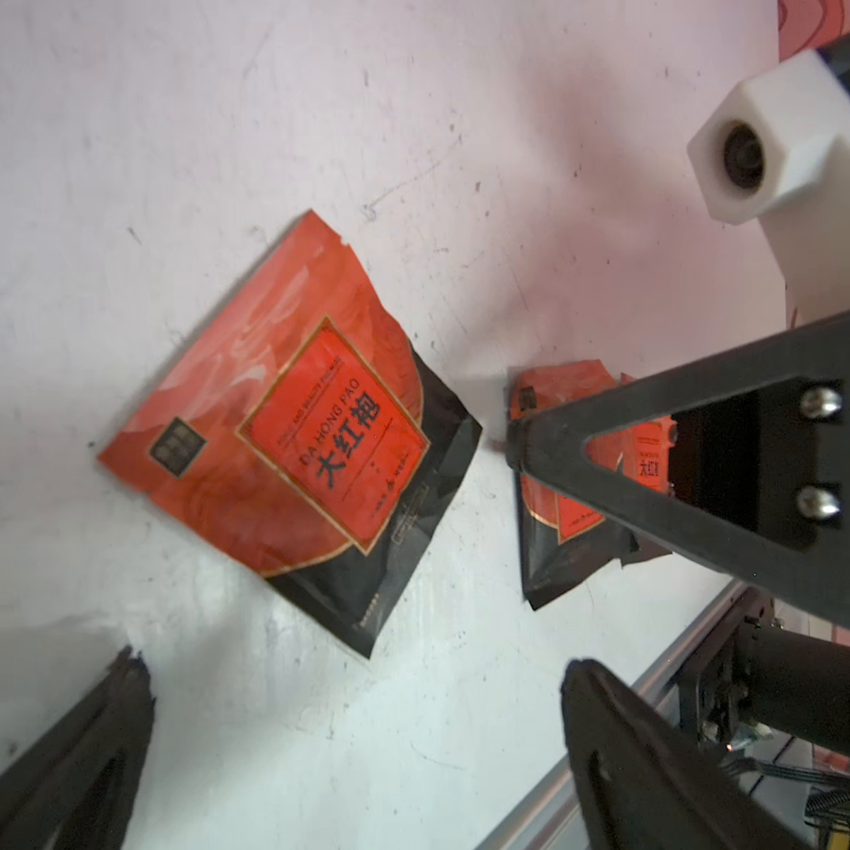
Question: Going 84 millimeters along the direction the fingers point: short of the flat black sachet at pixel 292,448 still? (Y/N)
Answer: N

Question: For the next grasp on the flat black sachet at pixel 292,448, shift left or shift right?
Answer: left

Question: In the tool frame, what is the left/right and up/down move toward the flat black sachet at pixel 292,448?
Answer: left 16 millimeters, up 29 millimeters

